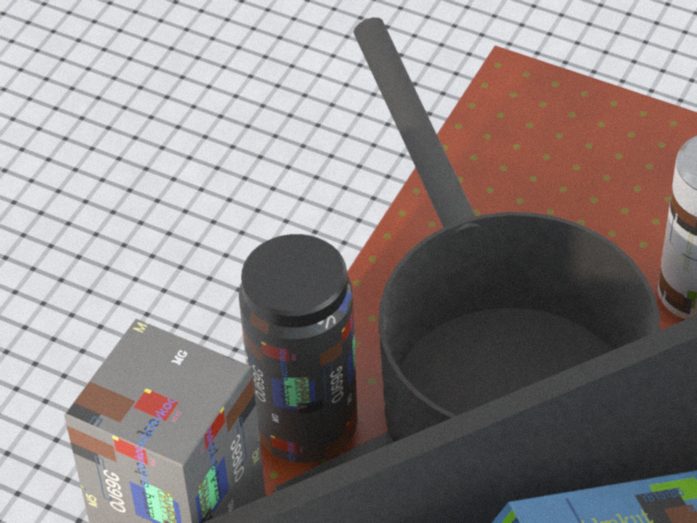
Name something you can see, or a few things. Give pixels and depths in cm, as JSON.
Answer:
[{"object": "jar", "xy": [300, 346], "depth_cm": 117.2}]

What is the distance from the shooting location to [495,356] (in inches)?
51.77

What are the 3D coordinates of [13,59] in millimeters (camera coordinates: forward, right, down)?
(2567, -427, -257)

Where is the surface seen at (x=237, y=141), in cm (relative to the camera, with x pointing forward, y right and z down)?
(246.6, -13.6, -14.7)

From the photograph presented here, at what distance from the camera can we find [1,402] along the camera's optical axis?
2.224 meters

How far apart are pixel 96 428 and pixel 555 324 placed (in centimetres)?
40.7

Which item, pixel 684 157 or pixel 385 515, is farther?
pixel 684 157

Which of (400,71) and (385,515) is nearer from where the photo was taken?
(385,515)

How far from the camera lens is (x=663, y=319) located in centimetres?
133.6

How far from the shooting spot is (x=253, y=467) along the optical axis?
1.106 metres

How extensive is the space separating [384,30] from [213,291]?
3.303ft

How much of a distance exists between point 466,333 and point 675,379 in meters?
0.219

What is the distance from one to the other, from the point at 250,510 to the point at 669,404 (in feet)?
0.859

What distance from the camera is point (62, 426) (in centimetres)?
220.1

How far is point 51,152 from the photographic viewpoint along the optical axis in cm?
246.3

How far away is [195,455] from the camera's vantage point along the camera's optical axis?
1019 mm

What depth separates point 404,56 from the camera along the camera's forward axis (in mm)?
2552

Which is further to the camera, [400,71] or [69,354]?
[69,354]
